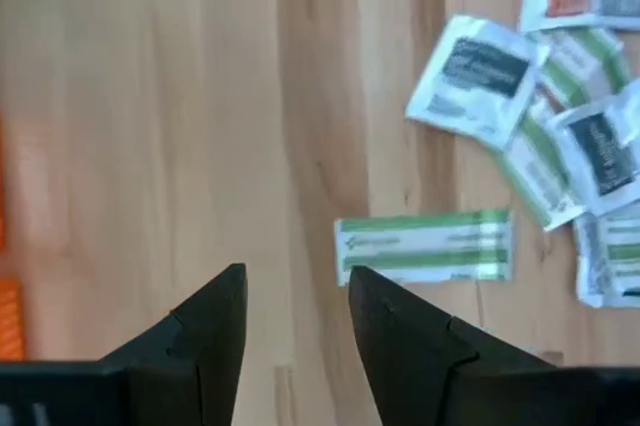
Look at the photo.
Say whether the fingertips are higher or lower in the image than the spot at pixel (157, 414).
The fingertips are higher in the image.
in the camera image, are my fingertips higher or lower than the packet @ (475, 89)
The fingertips are lower in the camera image.
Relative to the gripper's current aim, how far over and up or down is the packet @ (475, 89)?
9.1 cm to the right and 5.1 cm up in the tool frame.
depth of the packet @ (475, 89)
19.1 cm or so.
